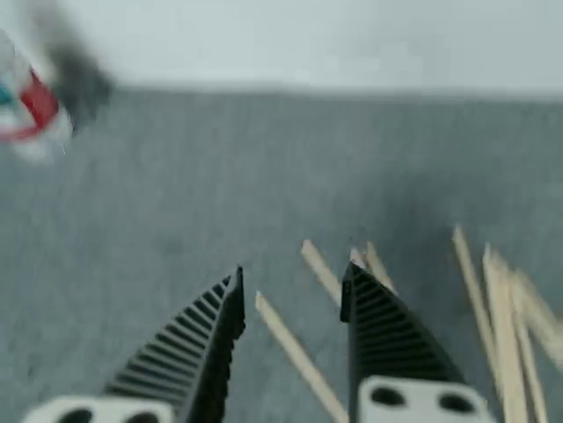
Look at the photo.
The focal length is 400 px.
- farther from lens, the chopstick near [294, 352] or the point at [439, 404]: The chopstick near [294, 352].
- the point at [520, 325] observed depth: 31.6 cm.
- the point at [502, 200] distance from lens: 36.2 cm.
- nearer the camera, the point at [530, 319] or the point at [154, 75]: The point at [530, 319].
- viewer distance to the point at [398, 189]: 37.3 cm.
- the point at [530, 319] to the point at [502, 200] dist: 10.6 cm.
